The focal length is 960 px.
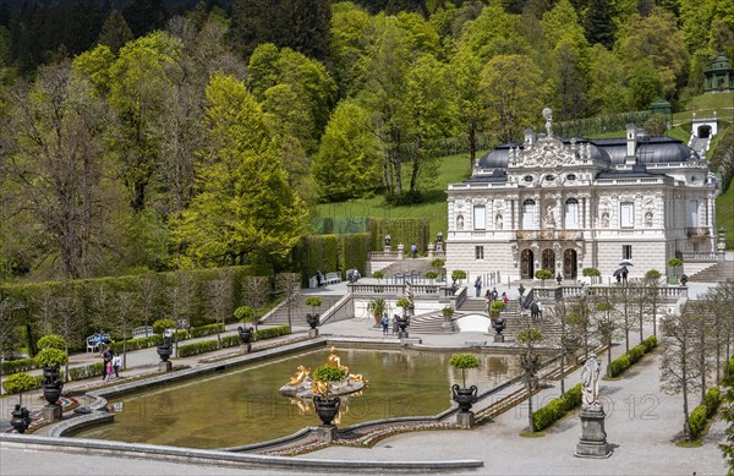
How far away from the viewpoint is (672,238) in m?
65.8

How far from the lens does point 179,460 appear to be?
2478 cm

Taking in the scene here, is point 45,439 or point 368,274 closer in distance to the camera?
point 45,439

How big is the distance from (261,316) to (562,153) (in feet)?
78.4

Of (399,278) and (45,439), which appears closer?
(45,439)

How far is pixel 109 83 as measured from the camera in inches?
3091

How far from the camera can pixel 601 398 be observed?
1337 inches

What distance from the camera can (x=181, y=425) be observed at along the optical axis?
31469mm

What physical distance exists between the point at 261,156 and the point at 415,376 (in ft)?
81.5

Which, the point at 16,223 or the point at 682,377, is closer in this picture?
the point at 682,377

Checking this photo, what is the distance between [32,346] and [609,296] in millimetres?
28666

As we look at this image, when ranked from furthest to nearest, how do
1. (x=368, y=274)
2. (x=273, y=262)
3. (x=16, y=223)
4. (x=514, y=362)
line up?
(x=368, y=274) → (x=273, y=262) → (x=16, y=223) → (x=514, y=362)

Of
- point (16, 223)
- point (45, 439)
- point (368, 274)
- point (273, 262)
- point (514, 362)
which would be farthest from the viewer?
point (368, 274)

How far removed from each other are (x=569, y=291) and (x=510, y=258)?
10.4 meters

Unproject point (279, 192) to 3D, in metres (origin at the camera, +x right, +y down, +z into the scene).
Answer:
(-5.58, -2.89, 61.50)

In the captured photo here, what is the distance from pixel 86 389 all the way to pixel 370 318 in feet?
84.2

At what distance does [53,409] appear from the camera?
31562mm

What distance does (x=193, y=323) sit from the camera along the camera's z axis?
54656 mm

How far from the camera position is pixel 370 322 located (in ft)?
192

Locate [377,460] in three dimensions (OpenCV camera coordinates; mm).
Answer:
(270, 5779, 25000)

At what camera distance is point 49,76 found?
196 feet

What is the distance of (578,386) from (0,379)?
75.4 feet

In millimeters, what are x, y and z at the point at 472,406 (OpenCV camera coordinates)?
(3615, 5767, 32906)
